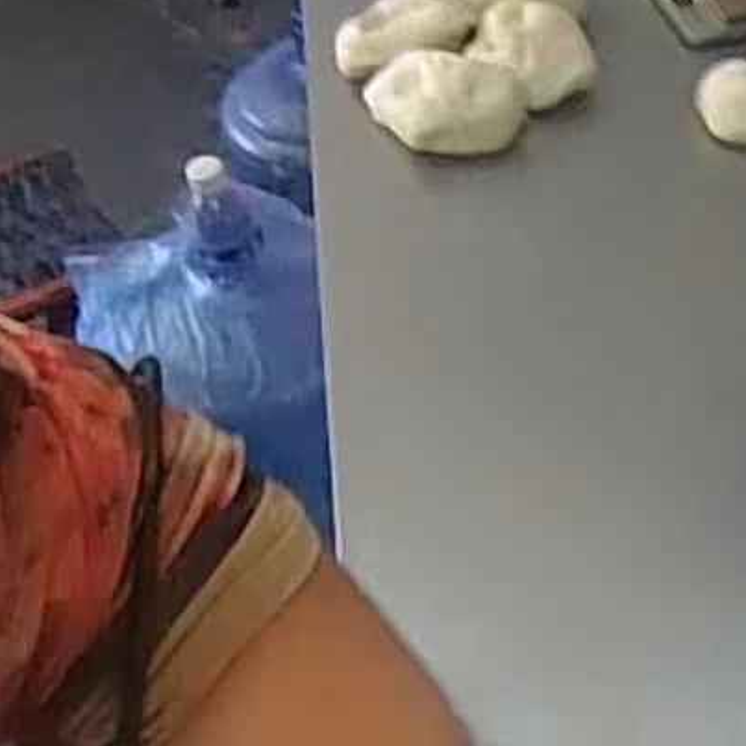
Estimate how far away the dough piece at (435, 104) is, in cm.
82.8
